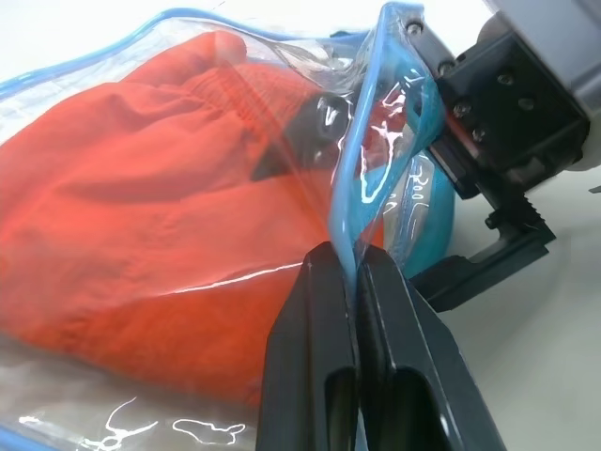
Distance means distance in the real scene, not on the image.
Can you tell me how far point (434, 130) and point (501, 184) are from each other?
0.111ft

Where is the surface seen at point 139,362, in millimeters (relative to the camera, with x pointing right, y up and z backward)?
(-51, -44, -118)

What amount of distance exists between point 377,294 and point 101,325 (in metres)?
0.101

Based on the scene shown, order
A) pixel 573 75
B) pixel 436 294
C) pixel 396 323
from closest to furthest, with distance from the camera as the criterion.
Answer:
pixel 396 323 → pixel 573 75 → pixel 436 294

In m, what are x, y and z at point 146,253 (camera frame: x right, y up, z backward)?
(-0.054, -0.010, -0.130)

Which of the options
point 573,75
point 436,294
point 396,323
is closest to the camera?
point 396,323

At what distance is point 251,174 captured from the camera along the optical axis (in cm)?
13.9

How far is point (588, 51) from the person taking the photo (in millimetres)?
91

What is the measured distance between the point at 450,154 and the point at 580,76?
0.050 metres

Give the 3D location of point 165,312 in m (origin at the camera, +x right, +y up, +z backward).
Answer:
(-0.043, -0.028, -0.119)

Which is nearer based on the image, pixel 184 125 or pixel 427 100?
pixel 427 100

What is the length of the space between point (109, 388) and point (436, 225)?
14.5 centimetres

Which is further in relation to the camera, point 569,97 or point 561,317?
point 561,317

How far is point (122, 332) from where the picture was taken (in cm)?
12.1

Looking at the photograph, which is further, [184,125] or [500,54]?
[184,125]

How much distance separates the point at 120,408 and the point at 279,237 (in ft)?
0.250

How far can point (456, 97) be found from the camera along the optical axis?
119 mm

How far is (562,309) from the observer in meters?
0.164

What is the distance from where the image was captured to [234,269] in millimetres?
118

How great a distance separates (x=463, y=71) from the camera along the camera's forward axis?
0.375ft

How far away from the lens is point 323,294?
0.220 ft

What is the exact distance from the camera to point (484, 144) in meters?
0.124
